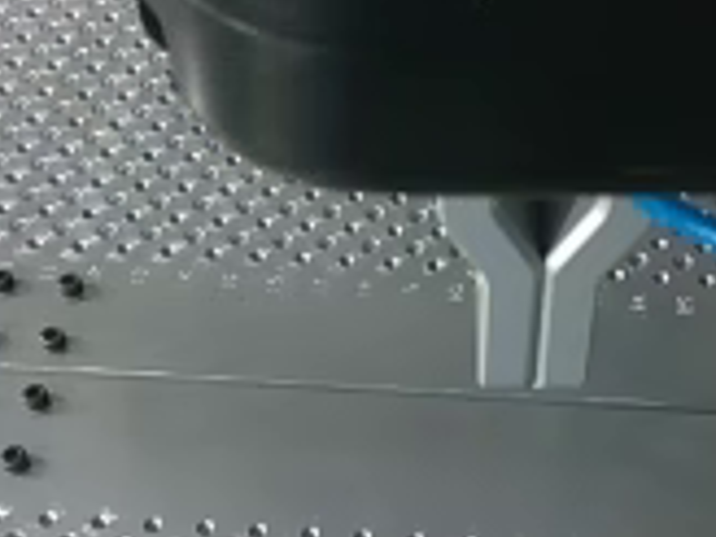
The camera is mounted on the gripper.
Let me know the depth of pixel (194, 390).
54.5 cm.
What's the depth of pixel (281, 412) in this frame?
53.6 cm.
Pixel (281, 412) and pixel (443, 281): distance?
9.7 cm.
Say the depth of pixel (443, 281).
58.1 cm.
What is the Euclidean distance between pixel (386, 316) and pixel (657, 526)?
14.6 cm.
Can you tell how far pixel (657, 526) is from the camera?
49.6 cm.
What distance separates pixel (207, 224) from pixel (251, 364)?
8.4 cm.
